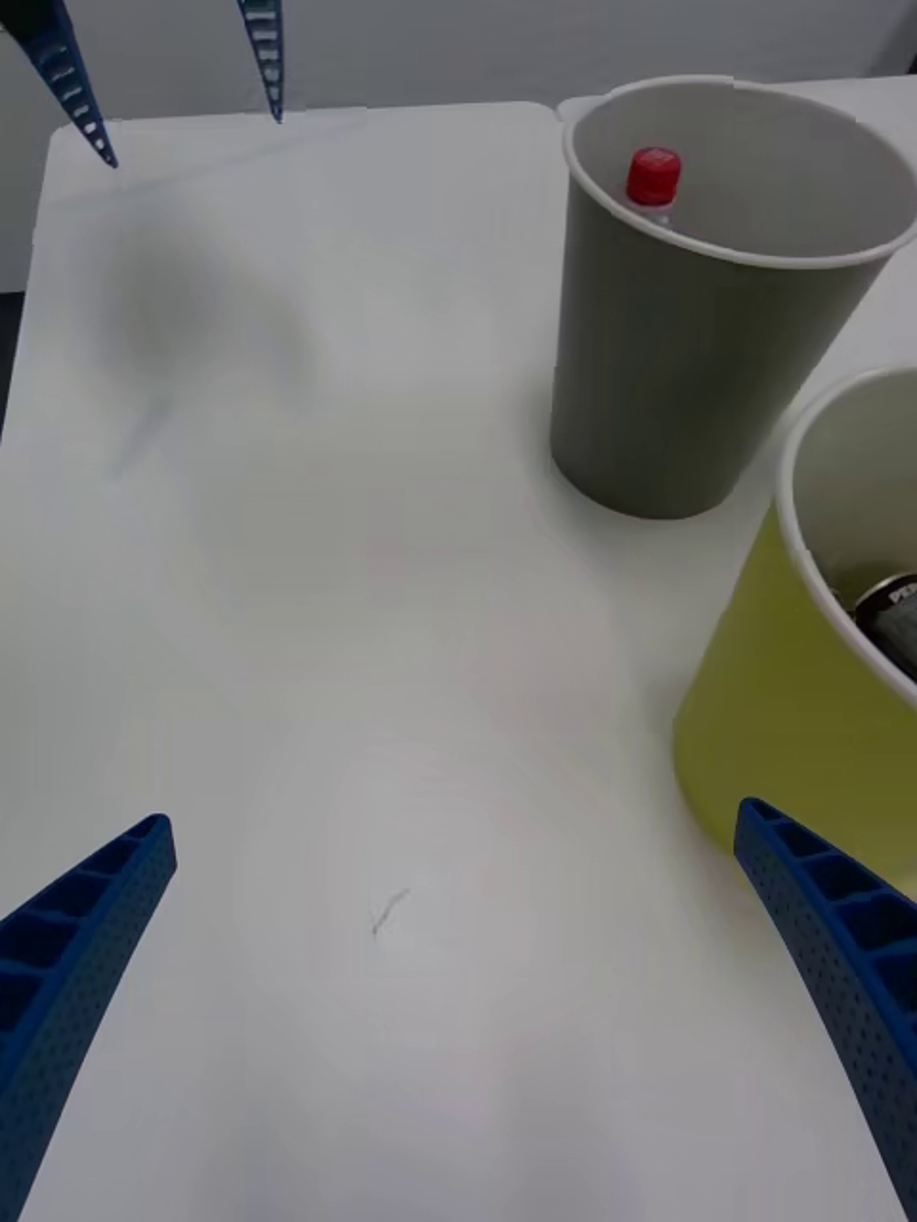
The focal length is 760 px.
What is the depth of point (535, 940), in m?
0.40
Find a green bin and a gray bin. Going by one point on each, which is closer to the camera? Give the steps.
Green bin: pixel (767, 705), depth ≈ 32.1 cm
Gray bin: pixel (669, 384), depth ≈ 45.3 cm
Compare the depths: 32.1 < 45.3
Closer to the camera: green bin
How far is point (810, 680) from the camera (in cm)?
28.3
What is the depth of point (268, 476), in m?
0.56
